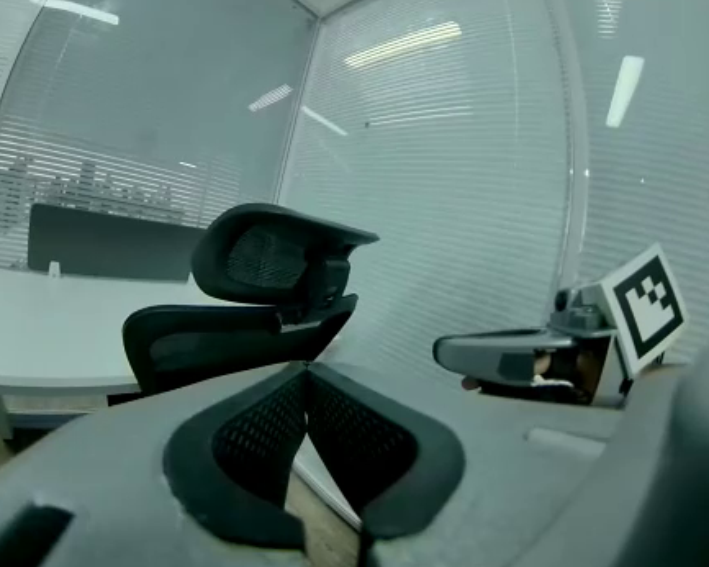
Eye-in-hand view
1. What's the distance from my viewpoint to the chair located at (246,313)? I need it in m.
Around 0.350 m.
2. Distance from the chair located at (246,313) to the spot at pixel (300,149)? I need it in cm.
Around 102.6 cm.
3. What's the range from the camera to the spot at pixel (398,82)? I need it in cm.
Around 77.0 cm.
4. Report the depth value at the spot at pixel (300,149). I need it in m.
Around 1.086 m.
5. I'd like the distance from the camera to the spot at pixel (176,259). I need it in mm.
Around 845 mm.
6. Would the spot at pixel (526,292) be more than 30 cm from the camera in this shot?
Yes.
